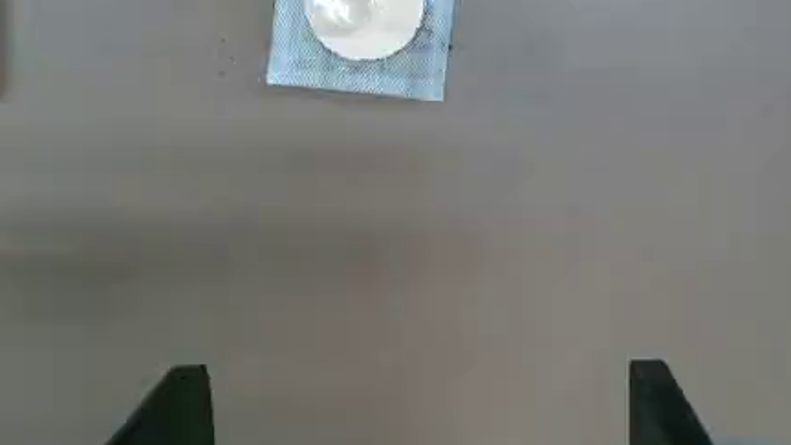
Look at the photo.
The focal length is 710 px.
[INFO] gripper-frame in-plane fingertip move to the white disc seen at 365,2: 0.063 m to the left, 0.095 m up
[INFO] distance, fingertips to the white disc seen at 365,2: 0.373 m
